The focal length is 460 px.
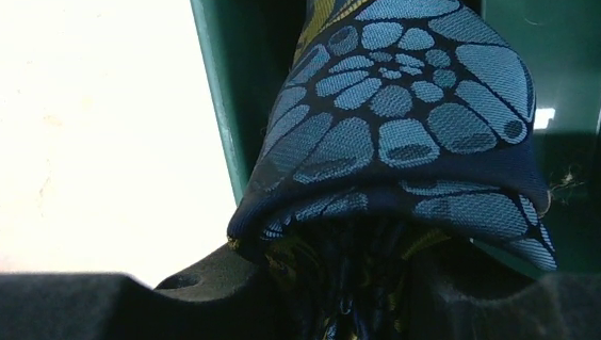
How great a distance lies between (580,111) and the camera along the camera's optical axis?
0.596 ft

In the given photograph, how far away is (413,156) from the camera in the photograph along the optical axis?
2.98 inches

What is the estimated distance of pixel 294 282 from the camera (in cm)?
8.7

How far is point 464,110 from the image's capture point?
0.082 metres

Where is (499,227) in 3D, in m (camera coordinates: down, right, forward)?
(0.010, 0.033, 0.074)

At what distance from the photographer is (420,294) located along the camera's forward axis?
0.072 meters

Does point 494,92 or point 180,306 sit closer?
point 180,306

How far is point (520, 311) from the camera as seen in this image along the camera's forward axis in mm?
37

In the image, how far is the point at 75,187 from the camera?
255mm

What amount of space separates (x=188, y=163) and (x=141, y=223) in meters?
0.052

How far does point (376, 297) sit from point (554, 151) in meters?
0.144

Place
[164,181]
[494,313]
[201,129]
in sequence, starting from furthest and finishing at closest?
1. [164,181]
2. [201,129]
3. [494,313]

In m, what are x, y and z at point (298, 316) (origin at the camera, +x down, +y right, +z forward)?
(0.027, 0.000, 0.089)

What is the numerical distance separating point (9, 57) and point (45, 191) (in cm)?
7.4

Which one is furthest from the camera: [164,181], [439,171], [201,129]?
[164,181]

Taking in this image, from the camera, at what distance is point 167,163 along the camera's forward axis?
23.5cm

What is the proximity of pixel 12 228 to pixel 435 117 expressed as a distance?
27.8cm

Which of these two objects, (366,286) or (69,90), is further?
(69,90)

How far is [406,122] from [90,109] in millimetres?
189

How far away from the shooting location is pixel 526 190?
0.076m

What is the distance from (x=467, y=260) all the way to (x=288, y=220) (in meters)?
0.033

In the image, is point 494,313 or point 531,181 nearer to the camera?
point 494,313

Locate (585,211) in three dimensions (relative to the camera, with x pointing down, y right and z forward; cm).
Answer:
(1.9, 12.5, 19.1)
